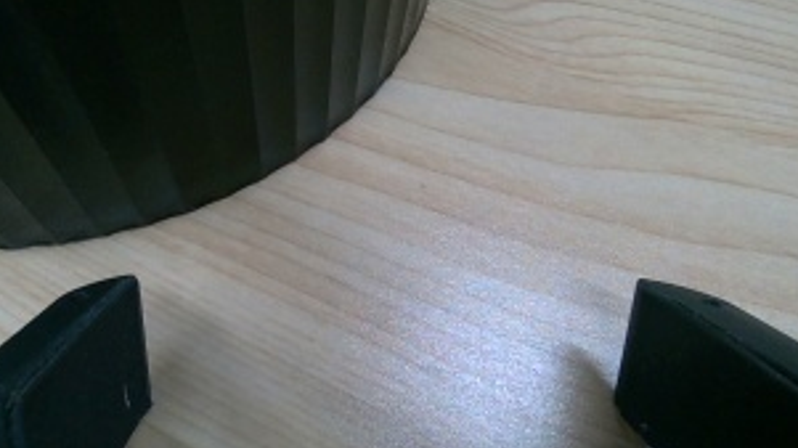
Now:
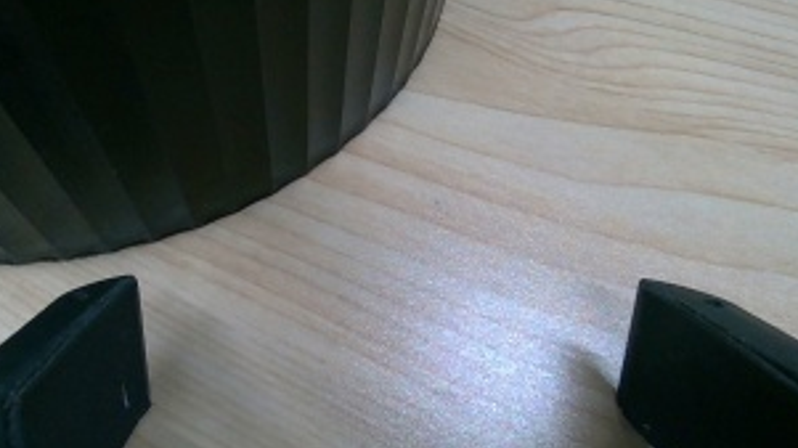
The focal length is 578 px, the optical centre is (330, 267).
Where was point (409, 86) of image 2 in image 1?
[395, 74]
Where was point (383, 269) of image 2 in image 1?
[370, 250]
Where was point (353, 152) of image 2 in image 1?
[341, 138]
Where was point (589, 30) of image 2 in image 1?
[572, 20]
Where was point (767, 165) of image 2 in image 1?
[745, 148]
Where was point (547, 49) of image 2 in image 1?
[531, 38]
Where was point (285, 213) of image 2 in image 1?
[274, 197]
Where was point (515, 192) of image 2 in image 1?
[500, 175]
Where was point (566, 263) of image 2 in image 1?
[549, 244]
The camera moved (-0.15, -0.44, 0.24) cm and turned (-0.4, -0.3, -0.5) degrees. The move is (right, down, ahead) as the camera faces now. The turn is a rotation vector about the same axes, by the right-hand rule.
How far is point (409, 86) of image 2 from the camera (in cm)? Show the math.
In image 1: (395, 74)
Lens distortion: small
Without the rotation = (395, 74) rotated by (0.4, 0.3, 0.5) degrees = (400, 70)
Shift in y = 70 − 86 = -16 px
Pixels from centre = 70 − 267 = -197 px
Depth = (focal length × move down − pixels from centre × move ahead) ÷ shift = (578 × (-0.44) − (-197) × 0.24) ÷ (-16) = (-254.32 − (-47.28)) ÷ (-16) = -207.04 ÷ (-16) = 12.9 cm
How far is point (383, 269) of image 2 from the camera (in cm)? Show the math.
In image 1: (370, 250)
Lens distortion: small
Without the rotation = (370, 250) rotated by (0.4, 0.3, 0.5) degrees = (373, 246)
Shift in y = 246 − 269 = -23 px
Pixels from centre = 246 − 267 = -21 px
Depth = (focal length × move down − pixels from centre × move ahead) ÷ shift = (578 × (-0.44) − (-21) × 0.24) ÷ (-23) = (-254.32 − (-5.04)) ÷ (-23) = -249.28 ÷ (-23) = 10.8 cm
